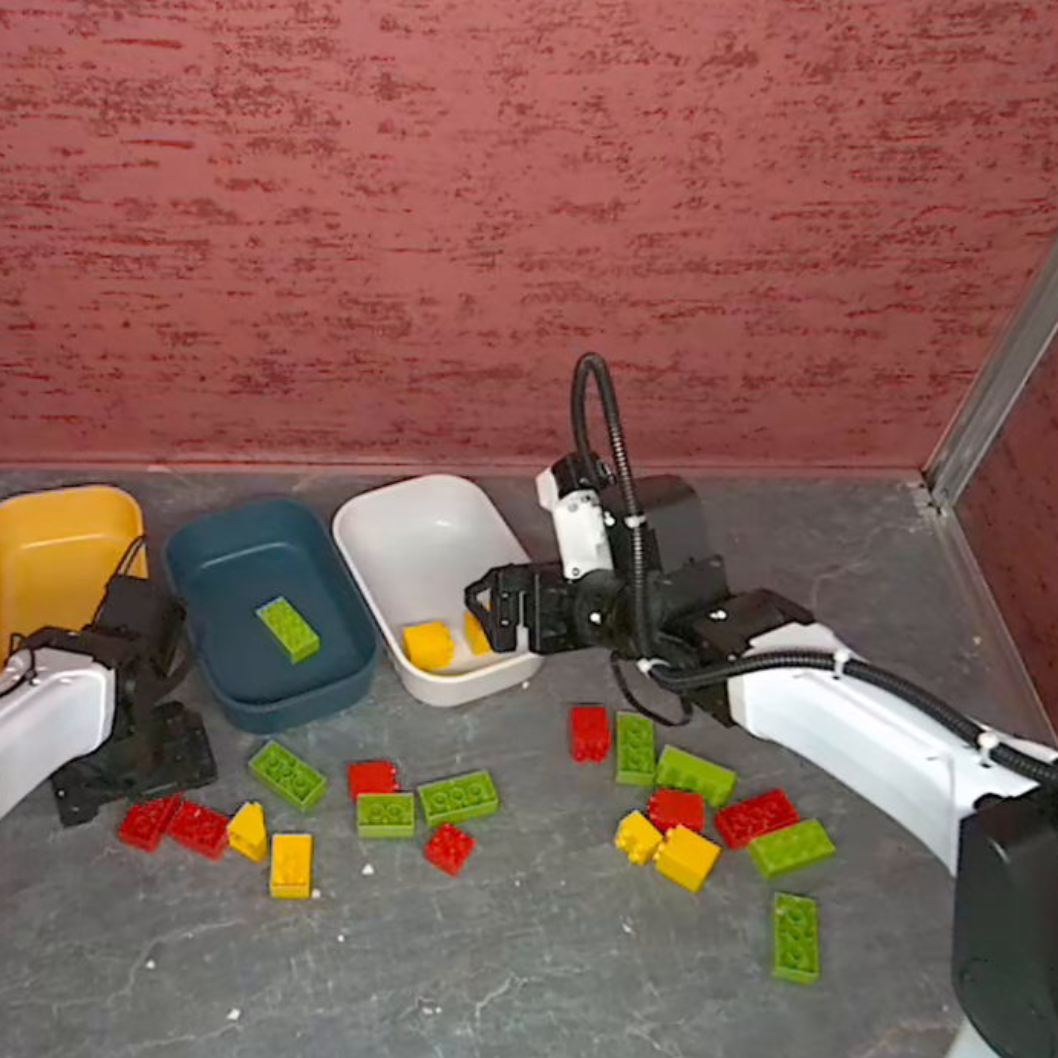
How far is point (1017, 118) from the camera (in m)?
0.955
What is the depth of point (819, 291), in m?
1.093
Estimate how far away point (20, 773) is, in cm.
59.9
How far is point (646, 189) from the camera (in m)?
0.999
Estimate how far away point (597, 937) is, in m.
0.907
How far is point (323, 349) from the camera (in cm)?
114.0
